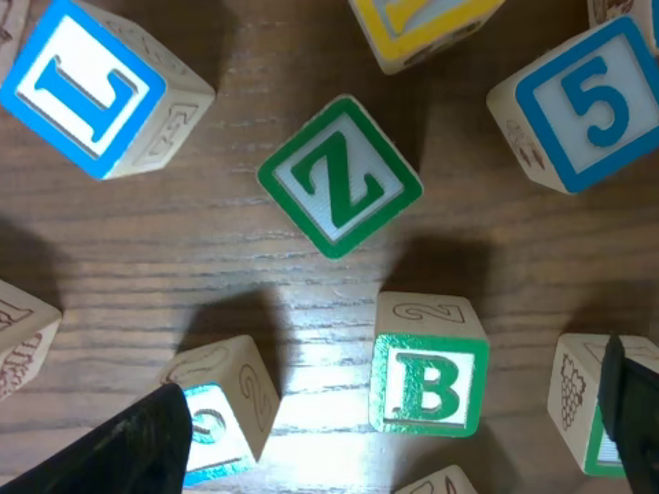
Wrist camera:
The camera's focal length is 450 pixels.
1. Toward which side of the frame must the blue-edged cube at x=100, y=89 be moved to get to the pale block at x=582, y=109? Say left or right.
right
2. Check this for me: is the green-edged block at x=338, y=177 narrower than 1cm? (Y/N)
N
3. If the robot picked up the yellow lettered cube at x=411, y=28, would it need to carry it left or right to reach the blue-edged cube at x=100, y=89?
left
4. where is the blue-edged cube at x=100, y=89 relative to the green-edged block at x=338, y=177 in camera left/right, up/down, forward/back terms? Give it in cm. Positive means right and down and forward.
(-5.4, -1.9, -0.5)
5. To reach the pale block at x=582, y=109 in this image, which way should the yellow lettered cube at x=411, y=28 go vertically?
down
